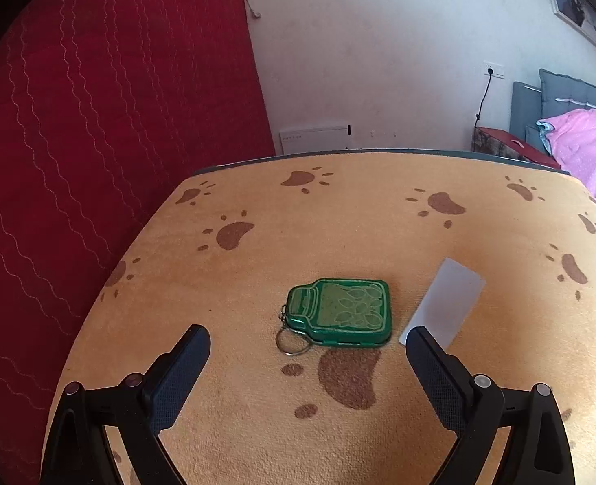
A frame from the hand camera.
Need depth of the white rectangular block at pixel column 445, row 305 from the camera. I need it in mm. About 122 mm from the camera.
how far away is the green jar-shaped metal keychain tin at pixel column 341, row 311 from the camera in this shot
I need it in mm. 140 mm or so.
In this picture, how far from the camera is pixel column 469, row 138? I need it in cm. Roughly 116.6 cm from the viewpoint.
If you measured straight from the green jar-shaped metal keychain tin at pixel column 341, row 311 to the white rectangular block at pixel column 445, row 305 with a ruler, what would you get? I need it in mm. Somewhere around 62 mm.
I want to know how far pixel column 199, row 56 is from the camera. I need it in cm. Approximately 51.2 cm.
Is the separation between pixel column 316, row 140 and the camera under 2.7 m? Yes
